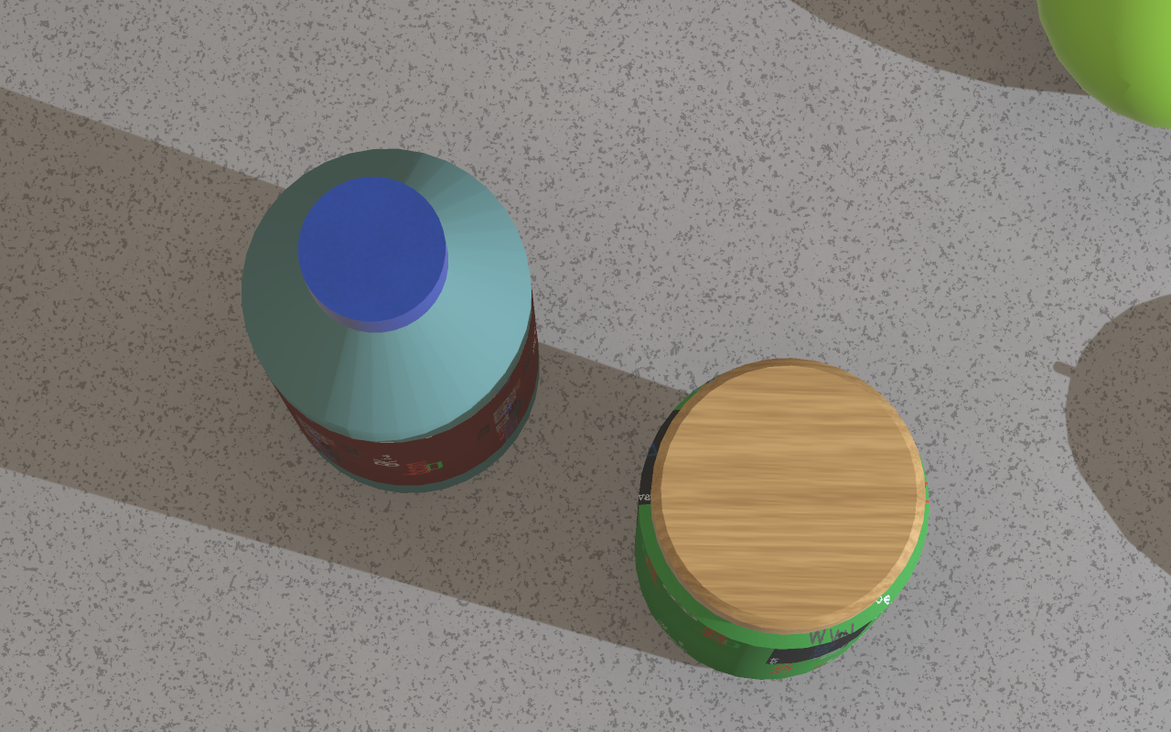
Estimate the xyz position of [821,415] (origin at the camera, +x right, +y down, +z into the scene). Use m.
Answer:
(0.050, 0.010, 0.707)

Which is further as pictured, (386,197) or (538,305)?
(538,305)

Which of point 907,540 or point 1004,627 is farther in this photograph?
point 1004,627

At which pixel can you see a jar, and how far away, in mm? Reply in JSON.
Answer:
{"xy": [778, 517], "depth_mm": 704}

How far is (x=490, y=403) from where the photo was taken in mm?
742

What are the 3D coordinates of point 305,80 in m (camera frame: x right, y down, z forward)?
(-0.070, -0.071, 0.841)

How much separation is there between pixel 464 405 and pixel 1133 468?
190 millimetres

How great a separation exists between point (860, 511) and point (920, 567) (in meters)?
0.120

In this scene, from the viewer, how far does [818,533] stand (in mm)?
703

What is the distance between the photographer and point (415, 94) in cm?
84.0

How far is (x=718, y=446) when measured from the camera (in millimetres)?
706

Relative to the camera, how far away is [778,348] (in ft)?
2.720

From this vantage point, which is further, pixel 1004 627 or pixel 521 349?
pixel 1004 627

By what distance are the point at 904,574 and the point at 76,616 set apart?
217 mm

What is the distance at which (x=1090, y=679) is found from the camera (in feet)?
2.676

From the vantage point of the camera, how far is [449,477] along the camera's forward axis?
807mm

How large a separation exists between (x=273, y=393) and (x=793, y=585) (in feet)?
0.586

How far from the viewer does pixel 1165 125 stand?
2.640ft
